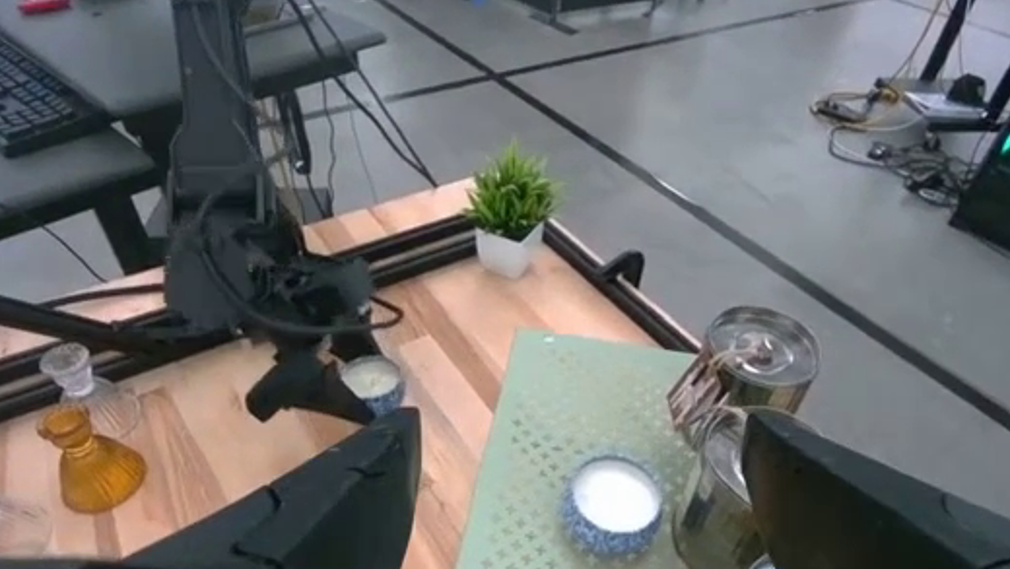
Would a 0.04 m gap between the fingers be wide enough for the blue-patterned candle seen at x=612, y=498? Format: JSON
Answer:
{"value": false}
Horizontal position check: is the blue-patterned candle right or left of the keyboard seen at x=22, y=109 in the image? Format: JSON
Answer:
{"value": "right"}
To get to the blue-patterned candle, what vertical direction in the photo does the keyboard seen at x=22, y=109 need to move in? Format: JSON
Answer:
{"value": "down"}
depth check: moving the keyboard seen at x=22, y=109 to the blue-patterned candle, does it go closer to the camera or farther from it? Format: JSON
Answer:
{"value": "closer"}
